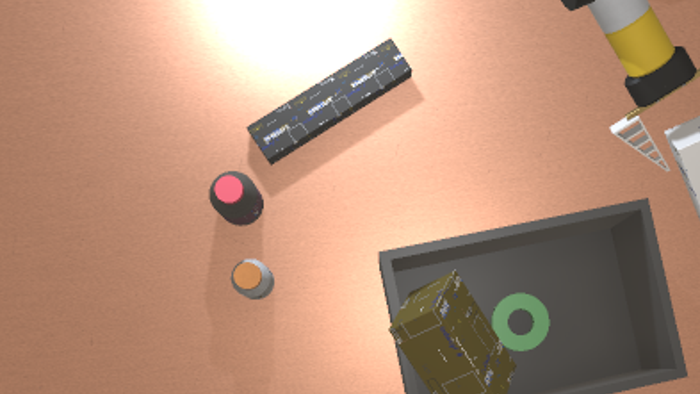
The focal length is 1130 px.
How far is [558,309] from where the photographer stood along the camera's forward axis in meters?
1.361

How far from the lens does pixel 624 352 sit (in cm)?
135.1

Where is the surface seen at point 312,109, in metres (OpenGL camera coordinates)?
(-0.043, 0.103, -1.372)

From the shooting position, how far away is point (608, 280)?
53.74 inches

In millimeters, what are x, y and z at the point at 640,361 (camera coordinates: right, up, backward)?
(353, -200, -1346)

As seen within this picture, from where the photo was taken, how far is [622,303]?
136.0cm

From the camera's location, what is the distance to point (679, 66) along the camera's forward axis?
4.015 feet

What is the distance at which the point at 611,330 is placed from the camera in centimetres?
135.5

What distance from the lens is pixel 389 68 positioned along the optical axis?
1.377 metres

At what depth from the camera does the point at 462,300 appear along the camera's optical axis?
118.7 centimetres

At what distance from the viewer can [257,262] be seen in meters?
1.314

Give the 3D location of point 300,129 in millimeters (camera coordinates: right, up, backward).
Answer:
(-58, 80, -1368)
